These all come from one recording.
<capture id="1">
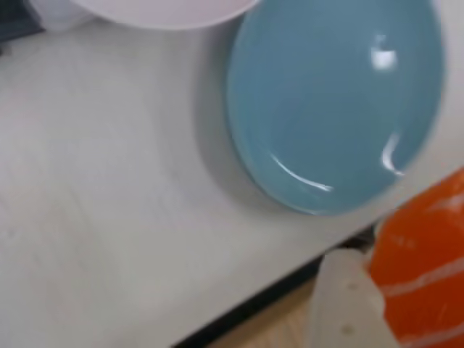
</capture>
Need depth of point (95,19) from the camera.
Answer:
267 millimeters.
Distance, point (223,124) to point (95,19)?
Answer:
108 millimeters.
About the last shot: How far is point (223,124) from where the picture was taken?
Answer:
328 millimeters.
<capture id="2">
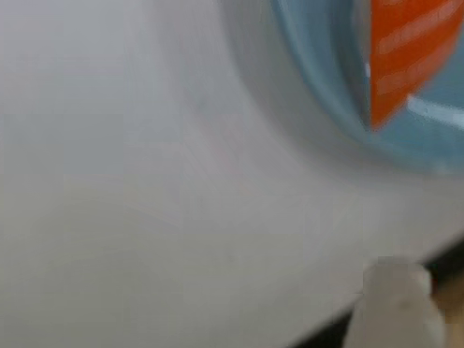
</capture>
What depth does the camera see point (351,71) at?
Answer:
318 millimeters.
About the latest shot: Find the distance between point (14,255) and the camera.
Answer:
298 millimeters.
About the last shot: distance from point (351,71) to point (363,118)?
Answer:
27 millimeters.
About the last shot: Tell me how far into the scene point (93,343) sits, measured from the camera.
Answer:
328 millimeters.
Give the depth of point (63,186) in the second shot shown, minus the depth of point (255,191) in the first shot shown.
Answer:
-61 millimeters.
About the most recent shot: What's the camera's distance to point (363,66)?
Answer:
319 millimeters.
